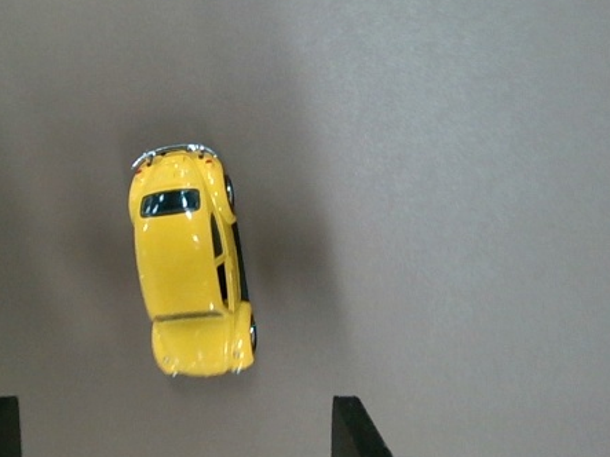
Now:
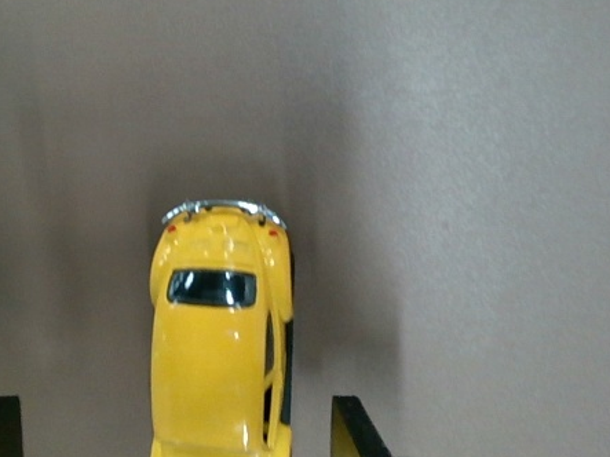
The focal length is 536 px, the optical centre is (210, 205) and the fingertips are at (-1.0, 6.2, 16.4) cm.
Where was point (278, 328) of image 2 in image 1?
[222, 226]
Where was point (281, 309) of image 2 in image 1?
[223, 212]
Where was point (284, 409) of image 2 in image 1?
[242, 291]
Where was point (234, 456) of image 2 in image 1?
[207, 320]
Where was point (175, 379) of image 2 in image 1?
[155, 270]
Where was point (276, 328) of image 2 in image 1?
[220, 225]
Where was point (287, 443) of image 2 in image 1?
[247, 313]
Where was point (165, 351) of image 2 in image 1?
[145, 253]
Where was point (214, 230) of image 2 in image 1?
[168, 166]
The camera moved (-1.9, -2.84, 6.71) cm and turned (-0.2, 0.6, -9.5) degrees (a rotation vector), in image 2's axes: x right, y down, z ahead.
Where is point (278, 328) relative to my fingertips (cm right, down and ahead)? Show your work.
Match in image 1: (222, 226)
Lens distortion: small
With the camera's turn undone = (222, 226) rotated by (0.2, -0.6, 9.5) degrees = (213, 225)
Shift in y = 225 − 328 = -103 px
Pixels from centre = 225 − 205 = 20 px
Depth = (focal length × move down − pixels from centre × move ahead) / shift = (536 × (-2.84) − 20 × 6.71) / (-103) = (-1522.24 − 134.2) / (-103) = -1656.44 / (-103) = 16.1 cm
Right of the camera = (x − centre x) × depth / focal length = (278 − 210) × 16.1 / 536 = 2.0 cm
Down from the camera = (y − centre y) × depth / focal length = (328 − 205) × 16.1 / 536 = 3.7 cm
From the fingertips = (right, down, depth) − fingertips = (2.0, 3.7, 16.1) − (-1.0, 6.2, 16.4) = (3.0, -2.5, -0.3) cm
Would closing now pinch that exact spot? no
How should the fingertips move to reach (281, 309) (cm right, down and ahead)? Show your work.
Match in image 1: (223, 212)
Lens distortion: small
With the camera's turn undone = (223, 212) rotated by (0.2, -0.6, 9.5) degrees = (216, 212)
Shift in y = 212 − 309 = -97 px
Pixels from centre = 212 − 205 = 7 px
Depth = (focal length × move down − pixels from centre × move ahead) / shift = (536 × (-2.84) − 7 × 6.71) / (-97) = (-1522.24 − 46.97) / (-97) = -1569.21 / (-97) = 16.2 cm
Right of the camera = (x − centre x) × depth / focal length = (281 − 210) × 16.2 / 536 = 2.1 cm
Down from the camera = (y − centre y) × depth / focal length = (309 − 205) × 16.2 / 536 = 3.1 cm
From the fingertips = (right, down, depth) − fingertips = (2.1, 3.1, 16.2) − (-1.0, 6.2, 16.4) = (3.1, -3.1, -0.2) cm
Would closing now pinch that exact spot? no
